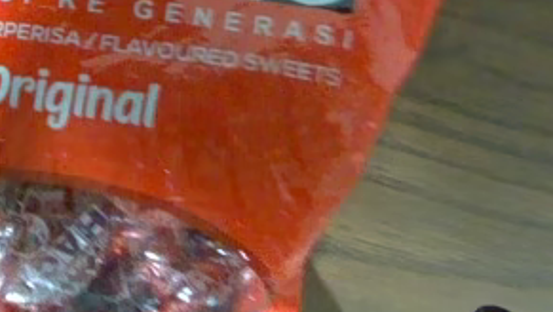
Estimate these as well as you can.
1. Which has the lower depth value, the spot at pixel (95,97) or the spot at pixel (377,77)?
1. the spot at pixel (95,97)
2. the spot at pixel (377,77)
1
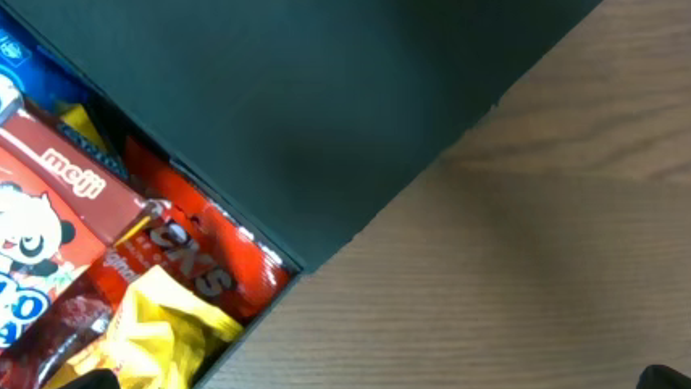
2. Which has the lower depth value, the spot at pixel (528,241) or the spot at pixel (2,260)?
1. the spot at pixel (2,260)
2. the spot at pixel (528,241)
1
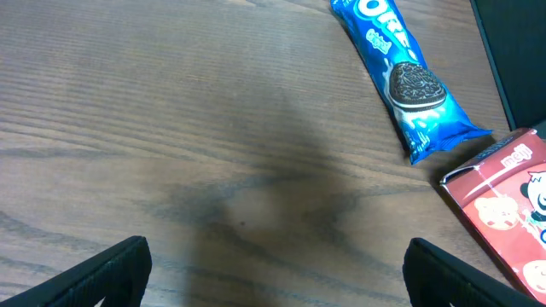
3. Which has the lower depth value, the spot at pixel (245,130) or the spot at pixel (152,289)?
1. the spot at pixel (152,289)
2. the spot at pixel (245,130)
1
